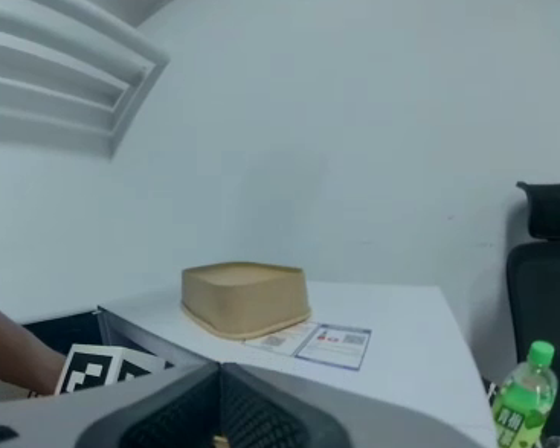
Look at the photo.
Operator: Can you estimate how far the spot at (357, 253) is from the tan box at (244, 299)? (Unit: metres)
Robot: roughly 0.601 metres
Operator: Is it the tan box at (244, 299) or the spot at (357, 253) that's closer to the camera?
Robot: The tan box at (244, 299) is closer to the camera.
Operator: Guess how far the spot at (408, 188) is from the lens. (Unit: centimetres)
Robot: Roughly 68.3 centimetres from the viewpoint.
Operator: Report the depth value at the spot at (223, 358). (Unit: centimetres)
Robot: Depth: 15.0 centimetres.
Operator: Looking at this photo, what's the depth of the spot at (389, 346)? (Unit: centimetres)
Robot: About 16.3 centimetres from the camera.
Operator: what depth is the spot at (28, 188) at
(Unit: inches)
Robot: Approximately 26.1 inches.
